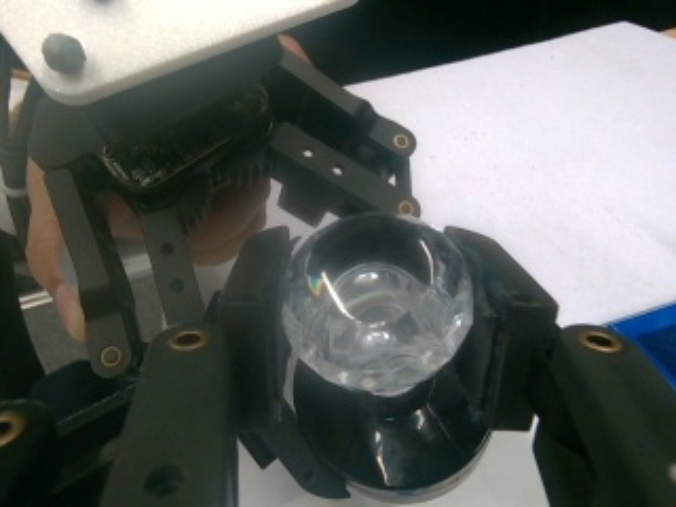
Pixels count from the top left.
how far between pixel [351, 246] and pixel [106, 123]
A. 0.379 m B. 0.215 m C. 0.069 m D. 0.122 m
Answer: C.
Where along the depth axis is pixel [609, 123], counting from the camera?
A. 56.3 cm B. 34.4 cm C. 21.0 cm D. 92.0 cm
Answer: B.
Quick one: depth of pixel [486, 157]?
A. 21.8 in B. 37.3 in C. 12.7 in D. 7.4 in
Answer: C.
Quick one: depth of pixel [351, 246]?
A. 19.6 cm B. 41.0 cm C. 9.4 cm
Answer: C.
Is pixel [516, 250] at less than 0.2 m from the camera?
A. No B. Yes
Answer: A.
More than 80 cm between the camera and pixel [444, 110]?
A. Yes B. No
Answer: B.
